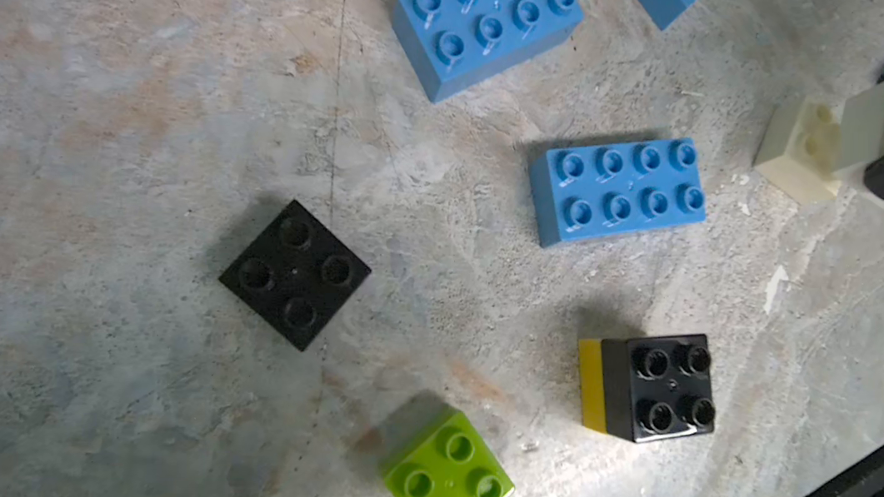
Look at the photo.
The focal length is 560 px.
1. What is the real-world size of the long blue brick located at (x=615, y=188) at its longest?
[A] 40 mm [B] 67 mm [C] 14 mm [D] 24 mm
[B]
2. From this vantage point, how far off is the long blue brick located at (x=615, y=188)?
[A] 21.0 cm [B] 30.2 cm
[A]
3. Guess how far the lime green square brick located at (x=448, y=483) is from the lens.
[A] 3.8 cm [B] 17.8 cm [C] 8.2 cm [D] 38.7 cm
[B]
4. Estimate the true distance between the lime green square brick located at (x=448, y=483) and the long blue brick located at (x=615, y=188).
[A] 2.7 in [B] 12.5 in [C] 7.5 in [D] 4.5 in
[D]
